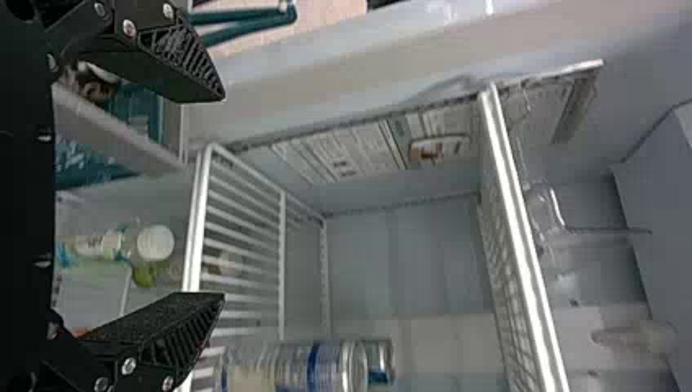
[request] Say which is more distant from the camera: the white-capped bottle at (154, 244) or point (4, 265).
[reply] The white-capped bottle at (154, 244).
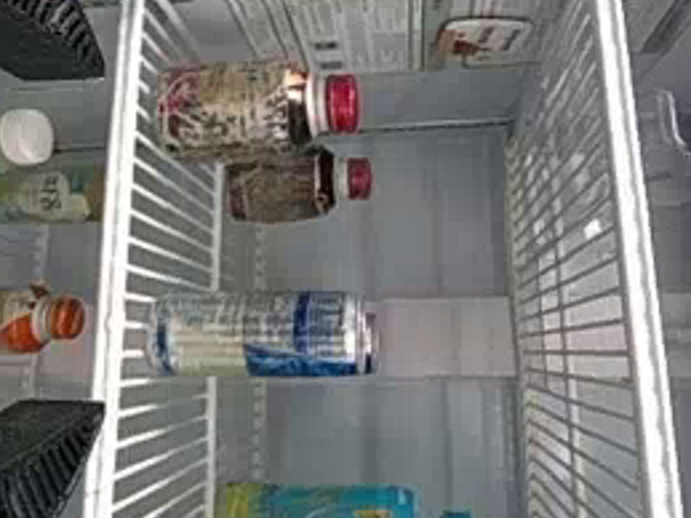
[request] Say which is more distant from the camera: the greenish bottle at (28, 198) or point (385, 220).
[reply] Point (385, 220).
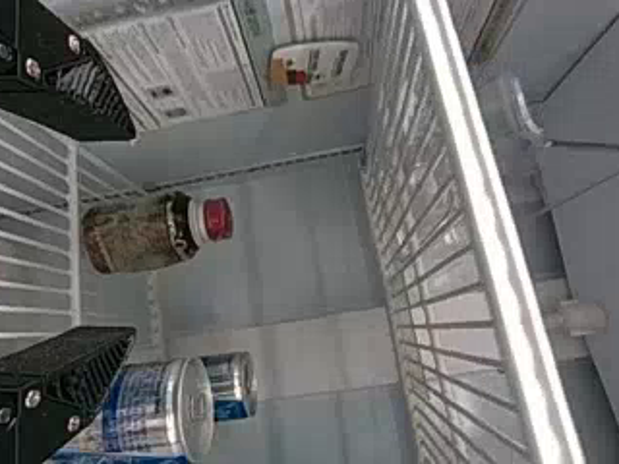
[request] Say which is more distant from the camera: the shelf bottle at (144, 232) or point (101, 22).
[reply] The shelf bottle at (144, 232).
